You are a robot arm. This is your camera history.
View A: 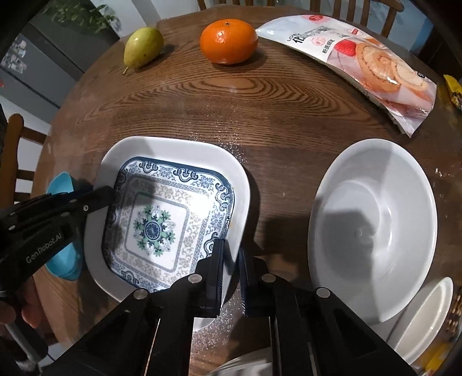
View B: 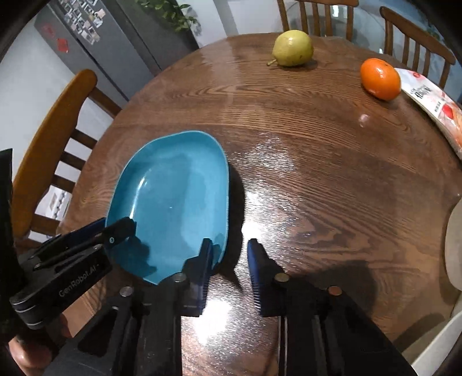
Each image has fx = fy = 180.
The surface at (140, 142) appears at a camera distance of 21.8 cm.
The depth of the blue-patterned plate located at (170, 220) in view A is 14.0 cm.
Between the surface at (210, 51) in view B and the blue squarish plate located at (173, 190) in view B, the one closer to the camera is the blue squarish plate located at (173, 190) in view B.
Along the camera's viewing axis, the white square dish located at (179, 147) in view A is 13.6 cm out.
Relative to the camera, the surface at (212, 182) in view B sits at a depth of 14.9 cm.
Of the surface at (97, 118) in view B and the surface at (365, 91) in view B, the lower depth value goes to the surface at (365, 91) in view B.
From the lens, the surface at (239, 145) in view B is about 16.8 cm away.
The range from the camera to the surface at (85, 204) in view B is 21.3 cm.
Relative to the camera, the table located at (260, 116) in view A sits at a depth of 14.4 cm.
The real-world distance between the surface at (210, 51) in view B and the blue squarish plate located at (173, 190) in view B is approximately 33.4 cm.
